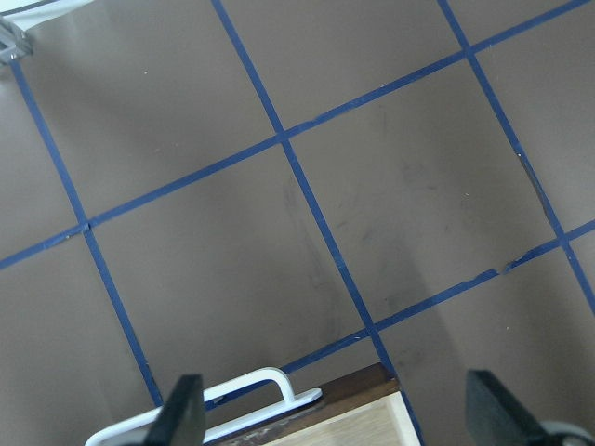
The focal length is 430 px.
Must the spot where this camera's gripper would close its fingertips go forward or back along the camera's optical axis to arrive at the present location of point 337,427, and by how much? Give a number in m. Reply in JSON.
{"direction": "forward", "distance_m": 0.192}

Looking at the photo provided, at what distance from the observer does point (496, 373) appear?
0.47m

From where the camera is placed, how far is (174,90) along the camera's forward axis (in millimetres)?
495

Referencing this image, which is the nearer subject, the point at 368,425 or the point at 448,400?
the point at 368,425

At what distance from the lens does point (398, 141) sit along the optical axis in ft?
1.61

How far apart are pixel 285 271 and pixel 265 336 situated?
0.07 meters

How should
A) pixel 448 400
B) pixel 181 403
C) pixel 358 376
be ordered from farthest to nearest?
pixel 448 400 → pixel 358 376 → pixel 181 403

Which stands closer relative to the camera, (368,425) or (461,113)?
(368,425)

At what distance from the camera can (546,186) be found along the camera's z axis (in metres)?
0.49

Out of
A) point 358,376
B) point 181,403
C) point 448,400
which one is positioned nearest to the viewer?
point 181,403

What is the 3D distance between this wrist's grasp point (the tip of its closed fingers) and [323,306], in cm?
32.1

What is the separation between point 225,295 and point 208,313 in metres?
0.03

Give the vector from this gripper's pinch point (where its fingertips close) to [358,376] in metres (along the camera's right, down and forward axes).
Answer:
(0.033, 0.064, 0.180)

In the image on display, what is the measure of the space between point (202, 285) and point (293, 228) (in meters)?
0.12

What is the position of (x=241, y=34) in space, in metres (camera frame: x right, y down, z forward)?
(-0.072, -0.216, 0.499)

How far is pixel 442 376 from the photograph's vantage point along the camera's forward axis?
47.4 cm

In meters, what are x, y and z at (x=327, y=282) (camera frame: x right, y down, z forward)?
(0.028, 0.070, 0.480)

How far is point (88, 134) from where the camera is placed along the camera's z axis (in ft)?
1.61

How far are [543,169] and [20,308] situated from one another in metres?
0.61

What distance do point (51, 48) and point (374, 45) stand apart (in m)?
0.38

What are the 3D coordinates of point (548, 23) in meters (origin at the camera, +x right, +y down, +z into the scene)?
(0.288, -0.231, 0.502)

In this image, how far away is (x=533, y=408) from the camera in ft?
1.55

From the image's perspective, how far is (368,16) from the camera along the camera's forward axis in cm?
50.1

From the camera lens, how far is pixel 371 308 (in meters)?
0.48

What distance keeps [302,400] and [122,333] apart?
0.25 m

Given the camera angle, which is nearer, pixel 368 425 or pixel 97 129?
pixel 368 425

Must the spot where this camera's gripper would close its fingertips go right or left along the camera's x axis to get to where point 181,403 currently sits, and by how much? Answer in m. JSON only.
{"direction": "left", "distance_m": 0.046}
